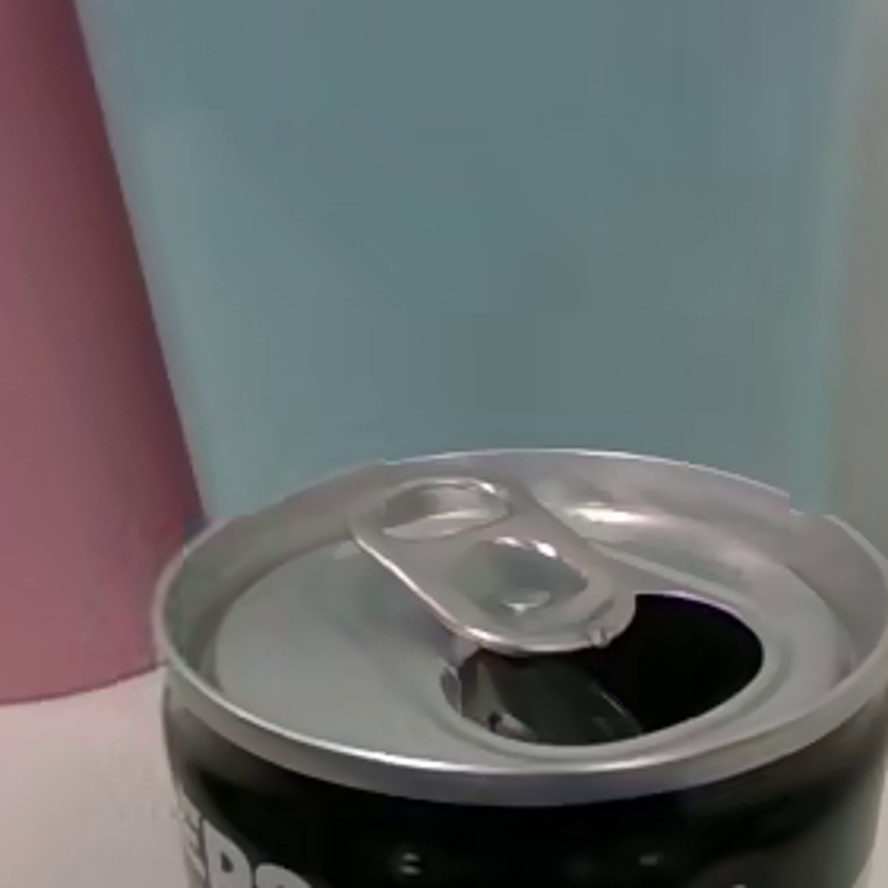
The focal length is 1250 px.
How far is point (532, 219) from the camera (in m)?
0.197
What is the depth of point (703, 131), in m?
0.197
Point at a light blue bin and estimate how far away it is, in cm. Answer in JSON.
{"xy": [497, 83], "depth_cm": 18.4}
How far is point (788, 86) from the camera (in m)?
0.201
